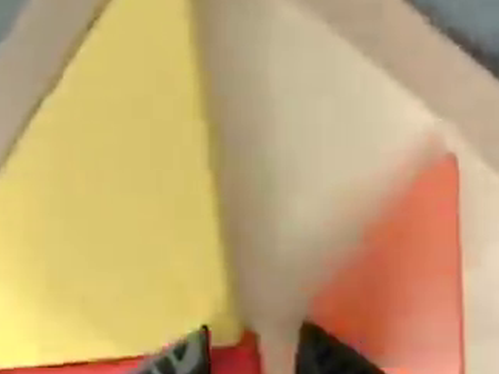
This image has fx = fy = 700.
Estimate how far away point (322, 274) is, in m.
0.123
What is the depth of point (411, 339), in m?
0.126
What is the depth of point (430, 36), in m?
0.104
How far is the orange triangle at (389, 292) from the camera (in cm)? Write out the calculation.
True size ≈ 2.5 cm
Endpoints: (317, 294), (460, 291)
Size in pixels = √((460 − 317)² + (294 − 291)²) = 143 px
Distance = focal length × true size ÷ size in pixels = 700 × 2.5 ÷ 143 = 12.2 cm
